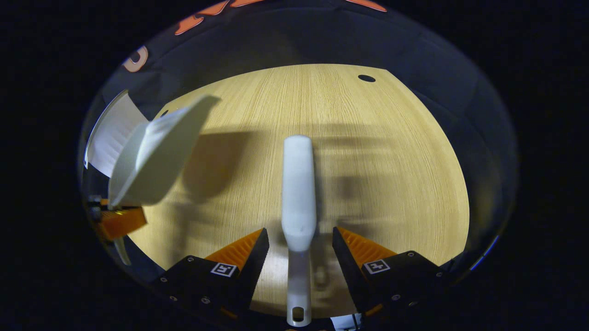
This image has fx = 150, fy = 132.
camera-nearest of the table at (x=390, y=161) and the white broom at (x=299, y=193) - The white broom.
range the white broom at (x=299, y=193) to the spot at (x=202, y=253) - 18.9 centimeters.
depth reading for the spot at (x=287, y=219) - 13.6 centimeters.
